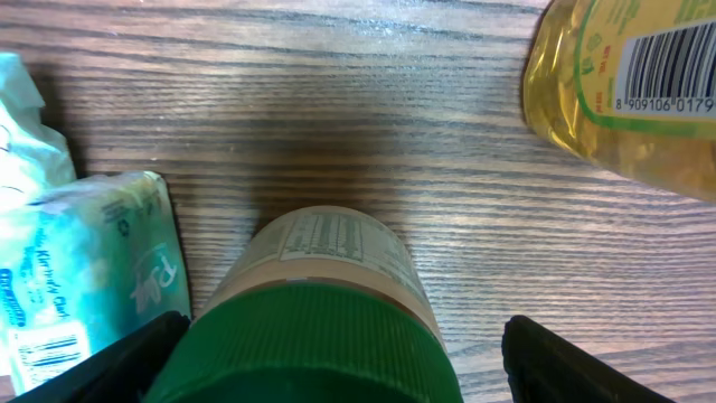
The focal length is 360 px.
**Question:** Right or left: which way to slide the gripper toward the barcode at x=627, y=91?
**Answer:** Right.

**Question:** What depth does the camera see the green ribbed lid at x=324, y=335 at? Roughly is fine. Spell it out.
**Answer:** Six centimetres.

